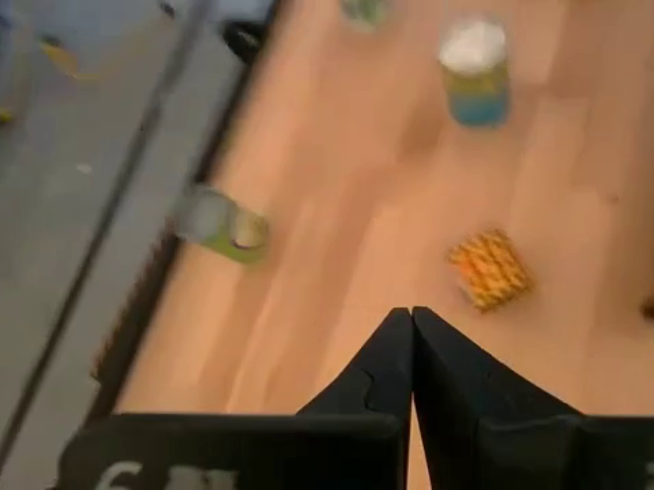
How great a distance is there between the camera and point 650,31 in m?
0.435

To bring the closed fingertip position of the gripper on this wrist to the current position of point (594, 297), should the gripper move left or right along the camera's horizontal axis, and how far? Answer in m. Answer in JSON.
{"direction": "right", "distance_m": 0.226}

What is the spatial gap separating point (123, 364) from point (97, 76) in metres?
2.147

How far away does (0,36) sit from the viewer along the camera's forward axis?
2709mm

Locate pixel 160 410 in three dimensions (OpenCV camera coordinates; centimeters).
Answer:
(-19.3, 19.3, 52.8)

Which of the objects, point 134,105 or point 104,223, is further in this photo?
point 134,105

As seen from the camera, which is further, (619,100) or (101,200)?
(101,200)

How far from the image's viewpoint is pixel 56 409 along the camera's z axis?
167.7 centimetres

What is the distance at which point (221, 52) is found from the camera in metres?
1.975

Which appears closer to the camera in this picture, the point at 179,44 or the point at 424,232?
the point at 424,232

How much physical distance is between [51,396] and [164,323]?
147.9 centimetres

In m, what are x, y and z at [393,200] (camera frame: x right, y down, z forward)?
(0.076, -0.050, 0.494)

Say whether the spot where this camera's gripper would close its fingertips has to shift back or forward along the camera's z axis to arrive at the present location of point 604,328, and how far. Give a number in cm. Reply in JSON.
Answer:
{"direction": "forward", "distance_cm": 26.3}

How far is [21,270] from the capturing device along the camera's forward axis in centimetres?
200.5

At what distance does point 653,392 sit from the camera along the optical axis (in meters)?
0.342

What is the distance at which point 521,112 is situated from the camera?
0.466m

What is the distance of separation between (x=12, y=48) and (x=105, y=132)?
1.091 metres

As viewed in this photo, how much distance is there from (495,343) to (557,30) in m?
0.361

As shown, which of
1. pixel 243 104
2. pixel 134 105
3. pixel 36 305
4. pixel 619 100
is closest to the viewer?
pixel 619 100

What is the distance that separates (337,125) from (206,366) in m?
0.331

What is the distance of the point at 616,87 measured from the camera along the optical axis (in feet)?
1.418

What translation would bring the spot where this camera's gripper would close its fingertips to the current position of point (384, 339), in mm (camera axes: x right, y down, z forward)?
(-8, -2, -25)

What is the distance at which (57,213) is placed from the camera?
204.2cm

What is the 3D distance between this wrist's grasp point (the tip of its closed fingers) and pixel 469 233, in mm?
365

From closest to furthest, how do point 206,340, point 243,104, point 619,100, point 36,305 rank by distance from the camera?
1. point 619,100
2. point 206,340
3. point 243,104
4. point 36,305

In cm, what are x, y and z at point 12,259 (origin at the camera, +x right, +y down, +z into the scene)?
(-137.9, 6.3, 205.2)

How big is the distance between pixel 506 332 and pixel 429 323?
34.9 cm
